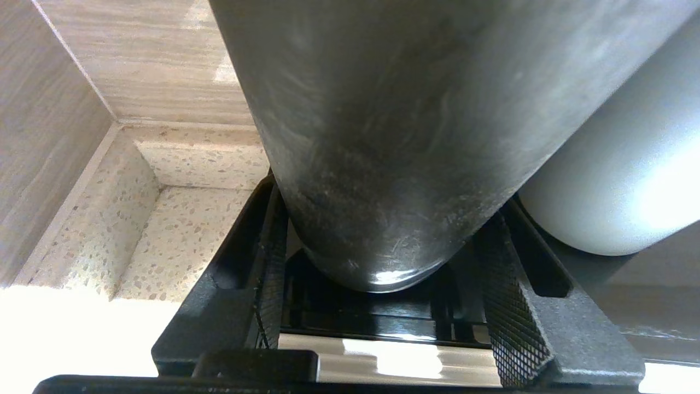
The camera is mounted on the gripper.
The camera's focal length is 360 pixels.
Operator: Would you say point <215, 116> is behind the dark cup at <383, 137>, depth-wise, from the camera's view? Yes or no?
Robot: Yes
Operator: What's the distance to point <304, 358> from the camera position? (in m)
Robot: About 0.072 m
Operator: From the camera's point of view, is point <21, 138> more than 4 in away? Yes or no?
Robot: Yes
